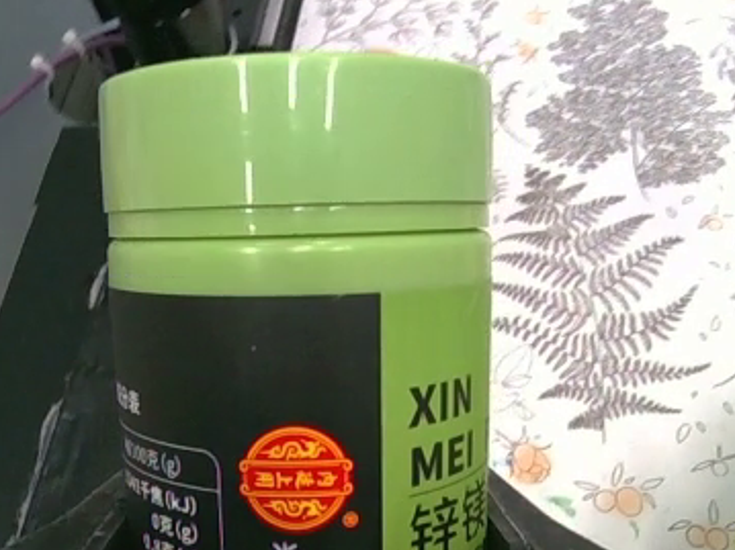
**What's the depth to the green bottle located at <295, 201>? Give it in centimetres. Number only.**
8.2

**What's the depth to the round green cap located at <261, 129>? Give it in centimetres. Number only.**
8.1

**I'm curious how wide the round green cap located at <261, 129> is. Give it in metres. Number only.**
0.015

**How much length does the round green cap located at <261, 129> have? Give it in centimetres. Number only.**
4.5

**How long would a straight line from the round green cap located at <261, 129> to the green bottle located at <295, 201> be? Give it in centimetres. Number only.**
0.8

